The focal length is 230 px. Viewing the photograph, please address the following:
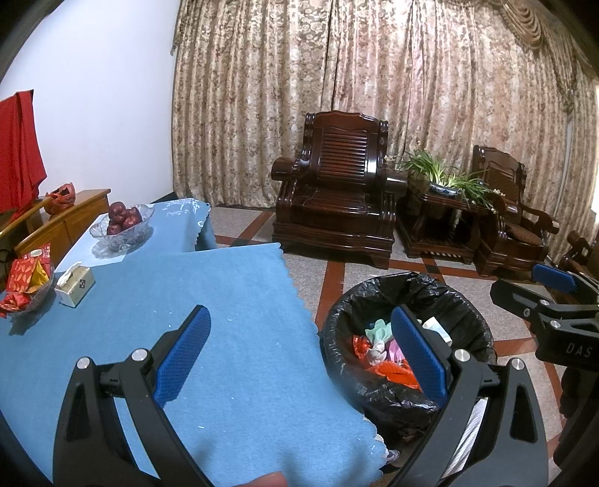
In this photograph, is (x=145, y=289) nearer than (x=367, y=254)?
Yes

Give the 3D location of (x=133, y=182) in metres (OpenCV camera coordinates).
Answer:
(-1.598, -0.602, 1.696)

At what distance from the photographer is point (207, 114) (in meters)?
1.931

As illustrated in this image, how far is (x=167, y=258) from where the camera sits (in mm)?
564

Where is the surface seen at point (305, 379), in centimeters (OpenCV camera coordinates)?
(0.6, 20.8, 31.6)

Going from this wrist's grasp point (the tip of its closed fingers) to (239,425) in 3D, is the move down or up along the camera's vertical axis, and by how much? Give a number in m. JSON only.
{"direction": "down", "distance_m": 0.213}

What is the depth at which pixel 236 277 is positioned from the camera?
1.739 feet

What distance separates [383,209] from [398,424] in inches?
49.94

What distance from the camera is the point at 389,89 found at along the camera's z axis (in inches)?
61.83

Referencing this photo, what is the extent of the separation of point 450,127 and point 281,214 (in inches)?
67.73

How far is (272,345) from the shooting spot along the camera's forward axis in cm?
37.1

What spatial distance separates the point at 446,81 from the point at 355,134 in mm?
1098

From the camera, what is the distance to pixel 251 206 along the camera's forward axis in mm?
2361

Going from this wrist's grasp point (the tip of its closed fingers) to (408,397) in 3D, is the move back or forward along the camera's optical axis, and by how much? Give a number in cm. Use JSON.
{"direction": "forward", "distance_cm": 10.4}

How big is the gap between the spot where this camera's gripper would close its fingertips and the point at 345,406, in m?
0.253

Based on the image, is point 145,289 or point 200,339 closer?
point 200,339

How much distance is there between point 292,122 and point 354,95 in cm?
61.6

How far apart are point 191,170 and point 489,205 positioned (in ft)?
9.370

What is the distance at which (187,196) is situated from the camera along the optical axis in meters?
2.412

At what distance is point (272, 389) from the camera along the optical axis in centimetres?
29.7

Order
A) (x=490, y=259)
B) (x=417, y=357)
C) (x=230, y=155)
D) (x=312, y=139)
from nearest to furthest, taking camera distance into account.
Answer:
(x=417, y=357) < (x=490, y=259) < (x=312, y=139) < (x=230, y=155)

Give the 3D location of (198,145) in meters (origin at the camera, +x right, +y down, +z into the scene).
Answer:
(-1.105, -1.078, 2.114)

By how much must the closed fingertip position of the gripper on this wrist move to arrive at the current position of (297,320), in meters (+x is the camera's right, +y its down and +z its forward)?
(-0.009, 0.108, 0.298)

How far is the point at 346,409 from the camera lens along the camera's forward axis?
0.880 feet

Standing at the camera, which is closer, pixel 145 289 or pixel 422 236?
pixel 145 289

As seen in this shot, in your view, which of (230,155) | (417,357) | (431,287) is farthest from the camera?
(230,155)

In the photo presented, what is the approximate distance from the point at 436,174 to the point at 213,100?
215.6cm
